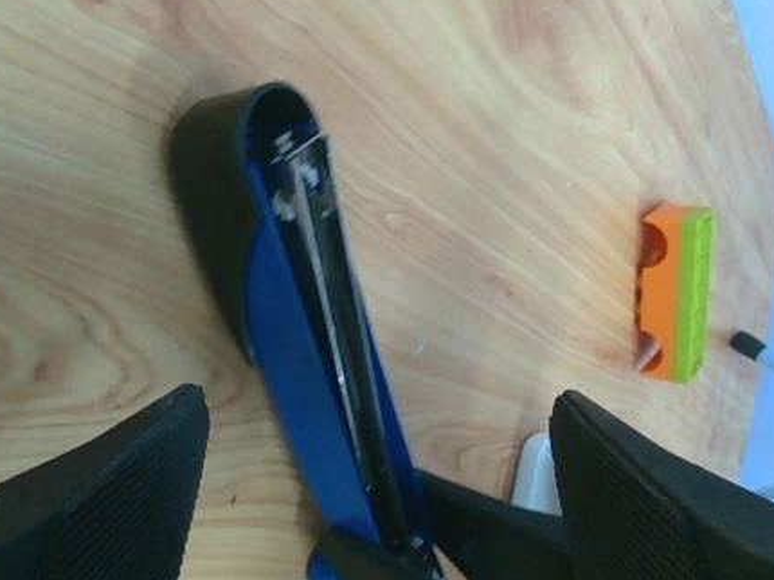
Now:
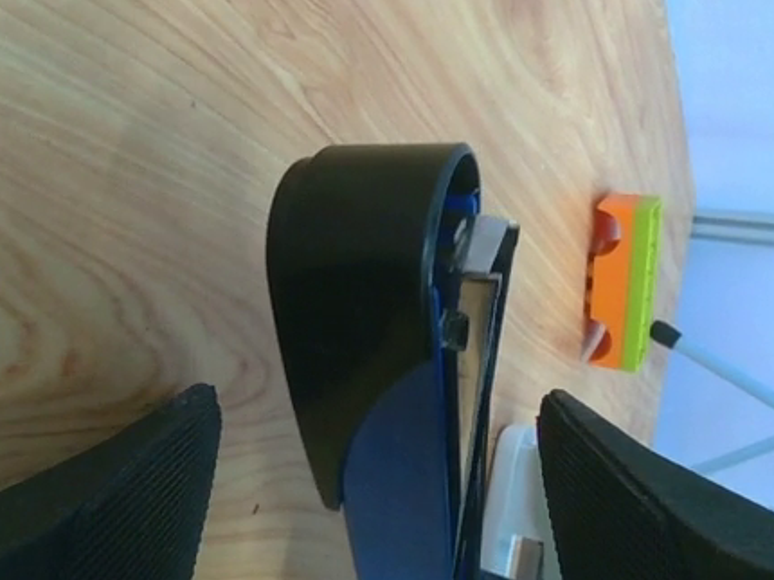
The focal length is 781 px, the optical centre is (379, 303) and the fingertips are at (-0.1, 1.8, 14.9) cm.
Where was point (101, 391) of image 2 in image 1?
[72, 394]
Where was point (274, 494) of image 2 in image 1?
[253, 488]
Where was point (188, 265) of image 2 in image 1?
[151, 288]
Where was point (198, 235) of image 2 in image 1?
[160, 261]
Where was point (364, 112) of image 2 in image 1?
[341, 148]
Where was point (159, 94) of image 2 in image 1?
[119, 149]
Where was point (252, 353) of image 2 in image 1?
[223, 363]
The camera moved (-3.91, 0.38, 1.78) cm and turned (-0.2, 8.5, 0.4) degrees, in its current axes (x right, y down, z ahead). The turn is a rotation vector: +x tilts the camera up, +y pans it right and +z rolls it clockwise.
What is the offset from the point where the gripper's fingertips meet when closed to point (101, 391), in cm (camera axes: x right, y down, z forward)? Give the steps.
Same point in image 1: (72, 394)
Lens distortion: small
Without the rotation = (72, 394) rotated by (0.2, -8.5, -0.4) degrees = (-70, 401)
Shift in x = -70 − 101 = -171 px
Pixels from centre = -70 − 379 = -449 px
Depth = (focal length × move right − pixels from centre × move ahead) / shift = (781 × (-3.91) − (-449) × 1.78) / (-171) = (-3053.71 − (-799.22)) / (-171) = -2254.49 / (-171) = 13.2 cm
Right of the camera = (x − centre x) × depth / focal length = (101 − 379) × 13.2 / 781 = -4.7 cm
Down from the camera = (y − centre y) × depth / focal length = (391 − 303) × 13.2 / 781 = 1.5 cm
Offset = (right, down, depth) − fingertips = (-4.7, 1.5, 13.2) − (-0.1, 1.8, 14.9) = (-4.6, -0.3, -1.7) cm
Is that point where the fingertips would close? maybe
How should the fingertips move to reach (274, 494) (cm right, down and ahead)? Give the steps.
Same point in image 1: (253, 488)
Lens distortion: small
Without the rotation = (253, 488) rotated by (0.2, -8.5, -0.4) degrees = (132, 493)
Shift in x = 132 − 274 = -142 px
Pixels from centre = 132 − 379 = -247 px
Depth = (focal length × move right − pixels from centre × move ahead) / shift = (781 × (-3.91) − (-247) × 1.78) / (-142) = (-3053.71 − (-439.66)) / (-142) = -2614.05 / (-142) = 18.4 cm
Right of the camera = (x − centre x) × depth / focal length = (274 − 379) × 18.4 / 781 = -2.5 cm
Down from the camera = (y − centre y) × depth / focal length = (494 − 303) × 18.4 / 781 = 4.5 cm
Offset = (right, down, depth) − fingertips = (-2.5, 4.5, 18.4) − (-0.1, 1.8, 14.9) = (-2.4, 2.7, 3.5) cm
Is that point where the fingertips would close? no
